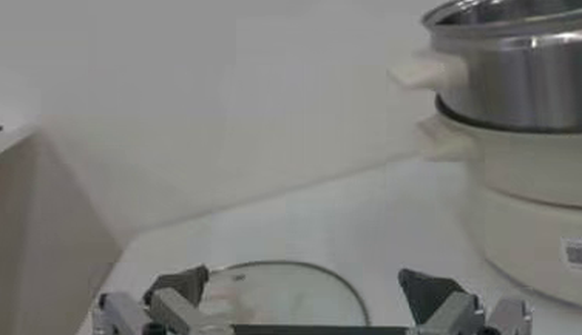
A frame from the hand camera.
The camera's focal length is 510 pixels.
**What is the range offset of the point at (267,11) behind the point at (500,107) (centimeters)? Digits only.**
31.5

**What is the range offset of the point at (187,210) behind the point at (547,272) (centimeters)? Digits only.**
37.7

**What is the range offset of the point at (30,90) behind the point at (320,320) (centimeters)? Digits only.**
23.7

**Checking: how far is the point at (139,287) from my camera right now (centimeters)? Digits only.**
60.6

